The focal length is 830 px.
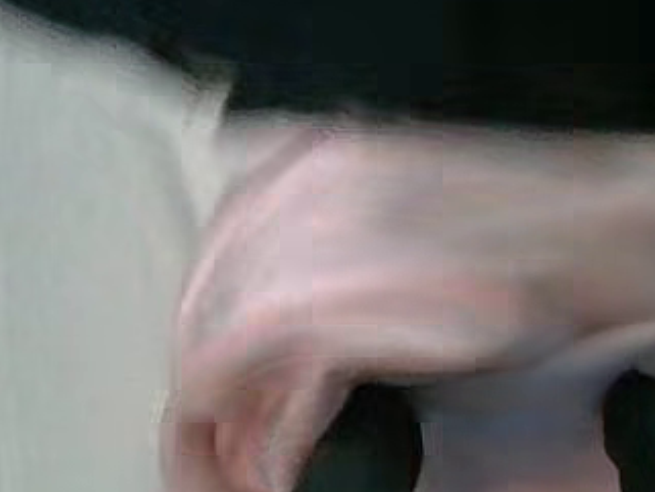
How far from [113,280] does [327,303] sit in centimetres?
49.4

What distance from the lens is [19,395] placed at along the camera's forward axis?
0.54m

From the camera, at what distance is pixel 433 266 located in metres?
0.09

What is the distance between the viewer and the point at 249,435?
0.324 ft

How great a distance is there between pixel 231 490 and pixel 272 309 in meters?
0.03

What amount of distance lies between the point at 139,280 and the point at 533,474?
0.48m

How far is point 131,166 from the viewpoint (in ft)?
2.04

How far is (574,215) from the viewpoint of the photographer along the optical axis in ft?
0.33

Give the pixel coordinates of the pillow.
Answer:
(484, 272)

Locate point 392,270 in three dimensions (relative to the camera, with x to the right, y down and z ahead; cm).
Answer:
(0.7, 0.3, 9.3)

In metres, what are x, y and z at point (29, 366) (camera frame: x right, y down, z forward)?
(-0.186, 0.077, 0.548)

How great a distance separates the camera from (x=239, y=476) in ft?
0.34

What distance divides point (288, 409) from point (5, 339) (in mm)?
517

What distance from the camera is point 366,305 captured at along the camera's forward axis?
0.298 ft

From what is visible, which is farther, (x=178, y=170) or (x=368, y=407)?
(x=178, y=170)

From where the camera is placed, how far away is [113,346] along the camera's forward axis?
53.6 centimetres
